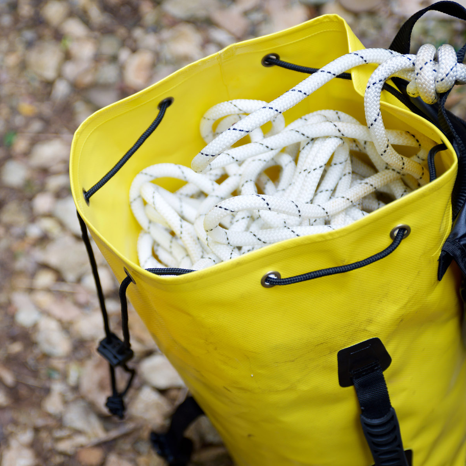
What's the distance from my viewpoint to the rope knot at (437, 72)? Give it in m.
0.442 meters
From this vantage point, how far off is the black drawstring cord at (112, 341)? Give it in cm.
60.9 centimeters
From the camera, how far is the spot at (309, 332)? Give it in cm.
44.0 centimeters
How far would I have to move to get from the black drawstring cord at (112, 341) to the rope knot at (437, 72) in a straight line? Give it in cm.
38.8 centimeters
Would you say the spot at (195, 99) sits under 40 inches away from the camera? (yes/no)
yes
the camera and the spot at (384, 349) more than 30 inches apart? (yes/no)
no
